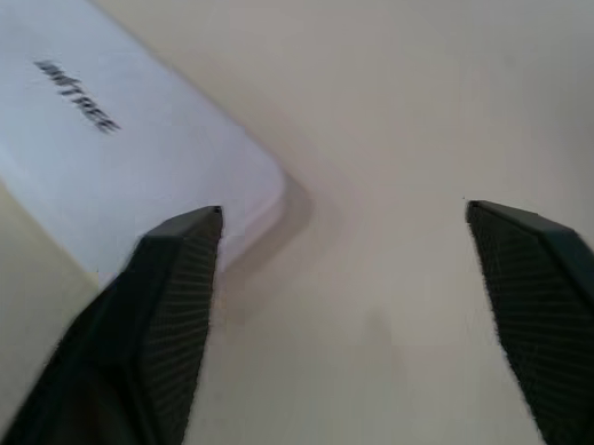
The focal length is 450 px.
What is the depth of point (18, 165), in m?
0.163
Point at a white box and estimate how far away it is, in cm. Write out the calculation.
Location: (101, 140)
Opposite edges: (19, 200), (155, 61)
Size in pixels = √((155 - 19)² + (200 - 61)²) = 194 px
True size ≈ 8.1 cm
Distance = focal length × true size / size in pixels = 450 × 8.1 / 194 = 18.8 cm
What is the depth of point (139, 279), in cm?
6.6
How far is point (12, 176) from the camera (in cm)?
16.1
